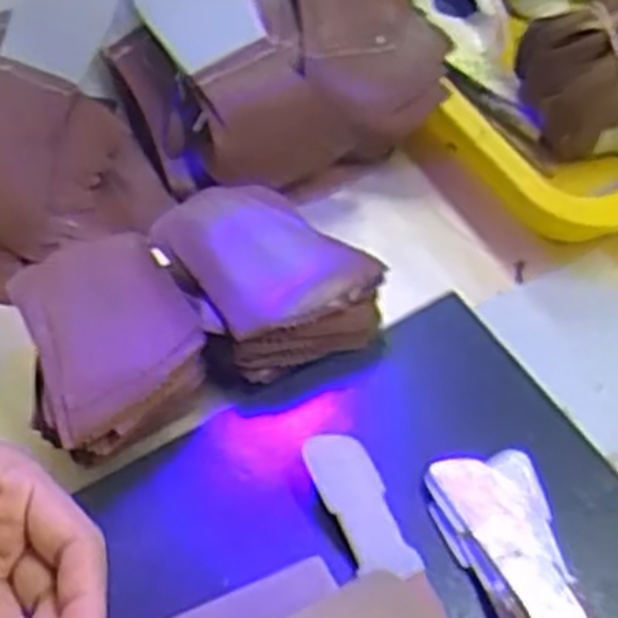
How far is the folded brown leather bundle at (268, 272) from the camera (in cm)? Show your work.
Opposite edges: (215, 187), (328, 356)
Actual span ≈ 9.1 cm
Span in the image = √((328 - 215)² + (356 - 187)²) = 203 px
Focal length ≈ 950 px
Depth = focal length · actual span / span in the image = 950 · 9.1 / 203 = 42.6 cm
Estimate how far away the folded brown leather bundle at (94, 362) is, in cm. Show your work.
Opposite edges: (107, 235), (107, 457)
Actual span ≈ 9.5 cm
Span in the image = 457 - 235 = 222 px
Depth = focal length · actual span / span in the image = 950 · 9.5 / 222 = 40.7 cm
